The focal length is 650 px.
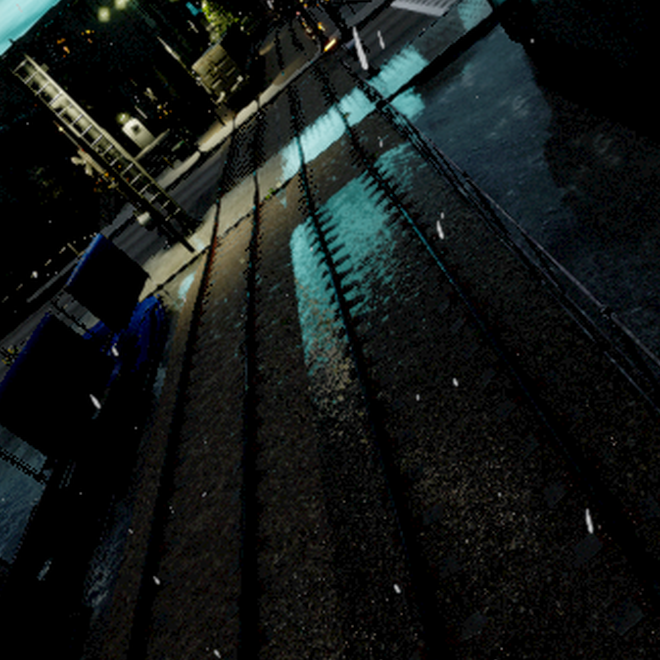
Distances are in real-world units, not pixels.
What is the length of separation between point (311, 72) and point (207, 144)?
1053 centimetres

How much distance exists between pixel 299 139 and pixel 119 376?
13.0m

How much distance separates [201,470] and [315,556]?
4364mm

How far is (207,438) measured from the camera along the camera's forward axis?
1323 cm

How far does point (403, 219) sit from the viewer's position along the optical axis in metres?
14.3

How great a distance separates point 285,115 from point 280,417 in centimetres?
2736

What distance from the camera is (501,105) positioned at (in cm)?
1654

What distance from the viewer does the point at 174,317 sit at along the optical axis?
2160cm

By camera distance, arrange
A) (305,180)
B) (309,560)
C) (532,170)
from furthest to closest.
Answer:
(305,180) > (532,170) > (309,560)

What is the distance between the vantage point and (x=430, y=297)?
11155 mm

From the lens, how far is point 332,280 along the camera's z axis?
45.8ft

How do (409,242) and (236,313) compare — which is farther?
(236,313)

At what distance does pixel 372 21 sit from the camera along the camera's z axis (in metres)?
39.6

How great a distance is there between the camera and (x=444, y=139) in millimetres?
16595

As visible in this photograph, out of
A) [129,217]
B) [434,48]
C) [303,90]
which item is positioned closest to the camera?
[434,48]

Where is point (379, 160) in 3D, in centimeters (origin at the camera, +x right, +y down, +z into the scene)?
(146, -483, 1843)

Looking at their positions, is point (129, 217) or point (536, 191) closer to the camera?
point (536, 191)

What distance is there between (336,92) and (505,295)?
2319 centimetres

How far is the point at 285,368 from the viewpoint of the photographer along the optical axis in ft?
43.2

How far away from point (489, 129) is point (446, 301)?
23.3 feet

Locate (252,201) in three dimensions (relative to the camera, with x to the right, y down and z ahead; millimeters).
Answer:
(-2812, -4936, 25355)

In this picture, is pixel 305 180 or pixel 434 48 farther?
pixel 434 48

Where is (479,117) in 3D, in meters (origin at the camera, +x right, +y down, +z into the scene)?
(3.99, -5.66, 16.92)
